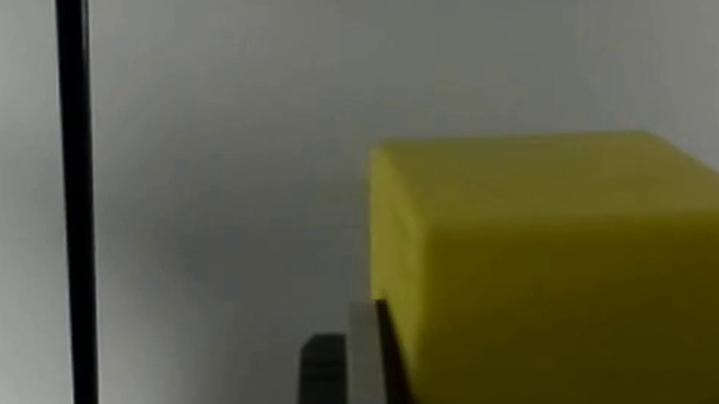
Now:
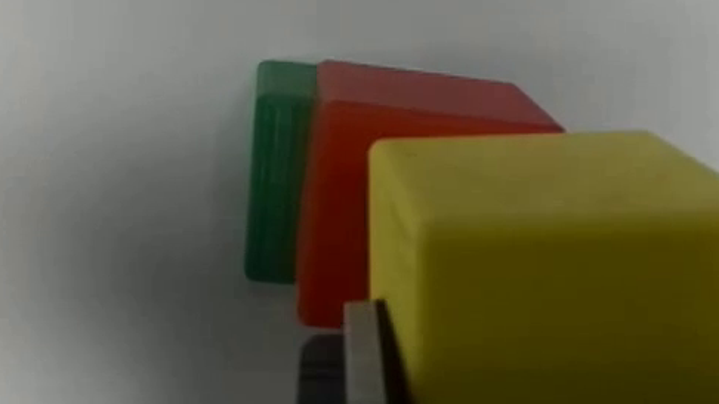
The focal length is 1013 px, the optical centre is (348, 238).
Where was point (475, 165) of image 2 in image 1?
moved
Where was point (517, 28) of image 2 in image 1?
out of view
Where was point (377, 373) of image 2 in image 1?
on the gripper
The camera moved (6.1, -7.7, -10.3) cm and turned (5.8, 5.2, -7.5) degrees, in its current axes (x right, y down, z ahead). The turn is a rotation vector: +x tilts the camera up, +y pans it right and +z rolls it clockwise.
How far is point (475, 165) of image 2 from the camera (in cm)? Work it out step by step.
Match in image 1: it moved, so can't triangulate
Depth by eye ≈ 16.2 cm
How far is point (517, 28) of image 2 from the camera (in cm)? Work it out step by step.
Match in image 1: out of view, so can't triangulate
Depth by eye ≈ 29.3 cm
